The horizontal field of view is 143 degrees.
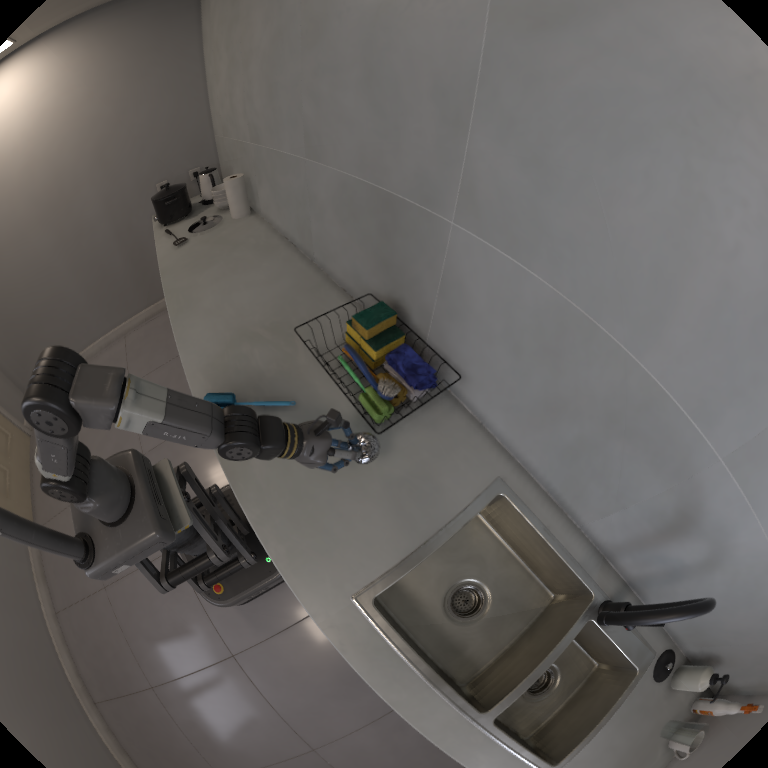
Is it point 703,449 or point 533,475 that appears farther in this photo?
point 533,475

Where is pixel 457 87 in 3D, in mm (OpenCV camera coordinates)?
(113, -458, 309)

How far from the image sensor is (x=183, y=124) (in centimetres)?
118.6

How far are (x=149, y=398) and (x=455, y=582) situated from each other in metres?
0.774

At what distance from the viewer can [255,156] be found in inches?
40.75

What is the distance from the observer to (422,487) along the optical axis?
0.642 m

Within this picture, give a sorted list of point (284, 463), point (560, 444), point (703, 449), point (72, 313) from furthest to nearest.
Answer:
1. point (72, 313)
2. point (284, 463)
3. point (560, 444)
4. point (703, 449)

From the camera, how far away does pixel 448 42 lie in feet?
0.831

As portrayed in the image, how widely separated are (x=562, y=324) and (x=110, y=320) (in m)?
2.850

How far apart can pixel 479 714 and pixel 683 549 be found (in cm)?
52.0

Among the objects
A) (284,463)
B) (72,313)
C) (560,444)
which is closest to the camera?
(560,444)

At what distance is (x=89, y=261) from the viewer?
4.418ft

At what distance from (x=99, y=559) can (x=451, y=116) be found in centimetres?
108.3

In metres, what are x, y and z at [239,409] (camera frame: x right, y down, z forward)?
(-0.207, 0.037, 0.408)

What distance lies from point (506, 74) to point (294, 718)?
6.666ft

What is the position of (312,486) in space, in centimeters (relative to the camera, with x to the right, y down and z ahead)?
(-15.5, 22.2, 63.0)

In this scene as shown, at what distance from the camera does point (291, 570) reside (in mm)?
523

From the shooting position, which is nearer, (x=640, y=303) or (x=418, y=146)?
(x=640, y=303)

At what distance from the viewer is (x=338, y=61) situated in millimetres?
416

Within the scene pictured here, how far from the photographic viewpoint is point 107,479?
420mm

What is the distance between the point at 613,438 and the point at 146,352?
2601 millimetres

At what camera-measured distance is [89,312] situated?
156.7 cm
